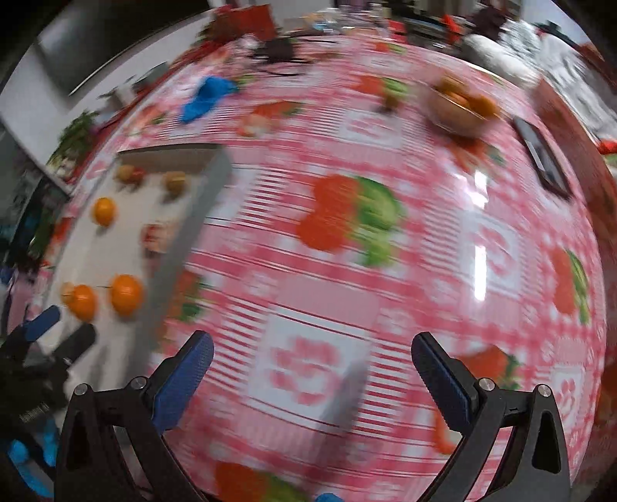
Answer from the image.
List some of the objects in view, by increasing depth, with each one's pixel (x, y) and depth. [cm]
orange fruit: [126, 291]; 14.7 cm
orange fruit: [459, 99]; 18.8 cm
orange fruit: [448, 83]; 19.3 cm
blue cloth: [213, 89]; 26.7 cm

